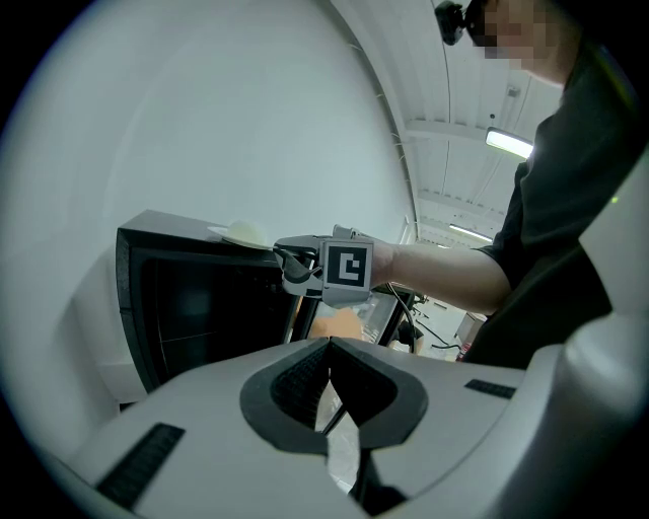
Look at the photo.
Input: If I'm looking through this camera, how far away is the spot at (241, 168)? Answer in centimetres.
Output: 60.6 centimetres, roughly.
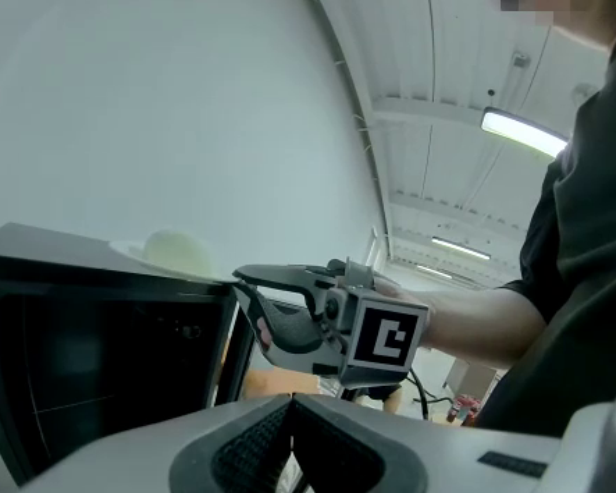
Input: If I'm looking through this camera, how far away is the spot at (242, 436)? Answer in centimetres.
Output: 5.4 centimetres, roughly.
